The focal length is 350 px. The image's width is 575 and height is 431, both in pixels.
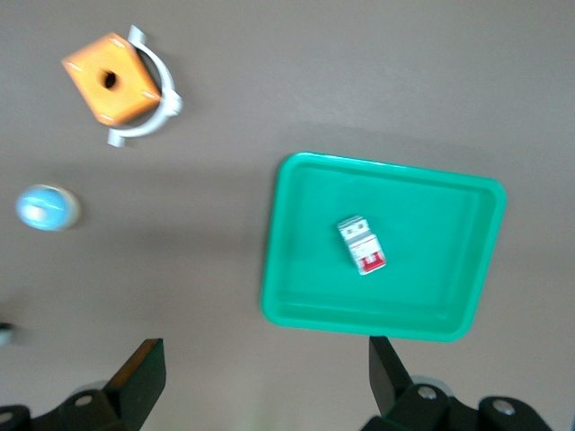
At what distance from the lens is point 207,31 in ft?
1.477

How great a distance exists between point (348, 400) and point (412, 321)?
0.183m

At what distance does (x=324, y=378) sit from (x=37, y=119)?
583 millimetres

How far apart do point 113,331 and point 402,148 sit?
0.525m

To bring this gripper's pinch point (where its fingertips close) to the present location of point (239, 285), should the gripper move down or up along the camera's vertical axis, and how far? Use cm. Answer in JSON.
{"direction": "down", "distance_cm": 4.6}

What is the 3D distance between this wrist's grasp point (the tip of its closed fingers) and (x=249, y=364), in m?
0.451

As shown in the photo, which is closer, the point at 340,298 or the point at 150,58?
the point at 150,58

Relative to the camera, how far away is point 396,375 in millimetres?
115

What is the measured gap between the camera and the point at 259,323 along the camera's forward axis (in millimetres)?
555

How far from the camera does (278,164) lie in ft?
1.626

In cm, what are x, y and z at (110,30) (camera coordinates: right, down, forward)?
(-23.3, -24.1, 44.5)

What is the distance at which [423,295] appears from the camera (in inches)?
21.70

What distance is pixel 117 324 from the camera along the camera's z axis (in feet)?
1.792

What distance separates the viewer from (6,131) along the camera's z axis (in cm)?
47.1

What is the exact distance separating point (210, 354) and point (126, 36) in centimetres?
48.1

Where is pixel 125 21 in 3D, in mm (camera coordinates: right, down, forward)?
(-212, -253, 444)

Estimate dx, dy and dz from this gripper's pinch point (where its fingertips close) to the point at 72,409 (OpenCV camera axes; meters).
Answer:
(-0.052, -0.004, -0.065)

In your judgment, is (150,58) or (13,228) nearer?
(150,58)

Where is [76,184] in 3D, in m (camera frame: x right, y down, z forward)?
(-0.303, -0.046, 0.491)

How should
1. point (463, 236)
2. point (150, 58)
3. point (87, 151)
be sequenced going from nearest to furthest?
point (150, 58)
point (87, 151)
point (463, 236)

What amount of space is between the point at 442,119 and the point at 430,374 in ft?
1.383

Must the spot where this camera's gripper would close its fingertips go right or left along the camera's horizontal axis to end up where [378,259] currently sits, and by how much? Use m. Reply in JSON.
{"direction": "right", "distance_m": 0.128}

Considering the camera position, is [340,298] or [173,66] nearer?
[173,66]

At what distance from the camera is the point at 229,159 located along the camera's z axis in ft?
1.610

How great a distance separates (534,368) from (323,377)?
0.366 meters

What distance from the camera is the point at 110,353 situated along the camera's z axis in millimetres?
558

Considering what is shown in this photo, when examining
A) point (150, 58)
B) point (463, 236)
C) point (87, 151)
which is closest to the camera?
point (150, 58)
